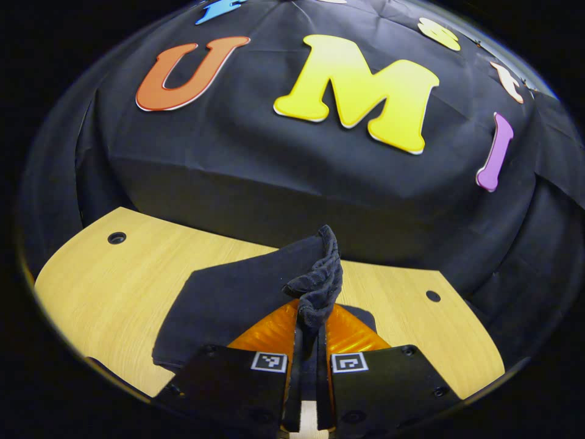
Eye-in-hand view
Prompt: Check if the surface at [378, 350] is closer to camera than the surface at [389, 117].
Response: yes

Prompt: Camera-to-surface at [211, 241] range, in cm? Number only.
Response: 47.1

Prompt: Need to know how much deeper the surface at [186, 256] is than the surface at [296, 313]. Answer in cm. Number only.
Response: 27.3

Prompt: please estimate depth for the surface at [175, 294]
Answer in cm. Number only.
Response: 27.9

Prompt: Compute the depth of the surface at [421, 310] in camera coordinates. Answer in cm. Number only.
Response: 35.5

